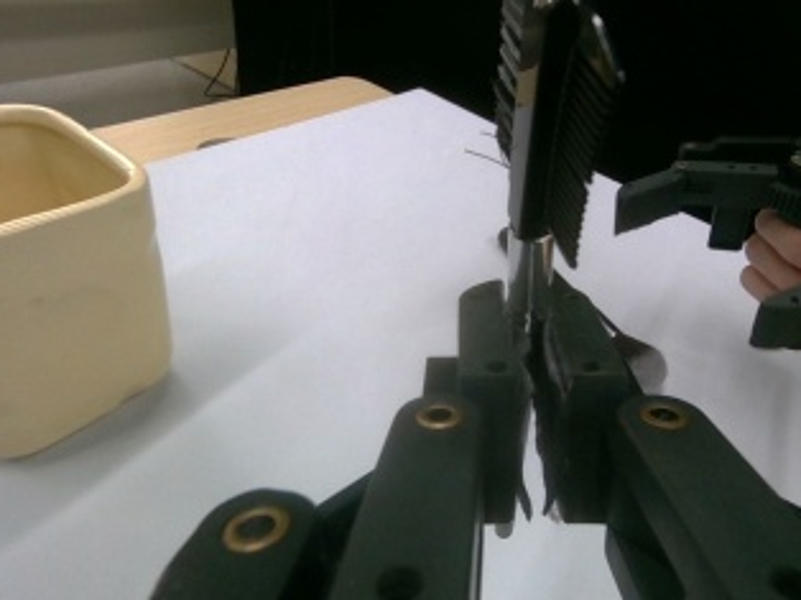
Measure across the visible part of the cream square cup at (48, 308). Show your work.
Real size ≈ 13.3 cm
Endpoints: (48, 111), (48, 445)
Size in pixels = 445 - 111 = 334 px
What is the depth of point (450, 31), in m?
1.13
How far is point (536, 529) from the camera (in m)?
0.25
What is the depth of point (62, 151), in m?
0.22
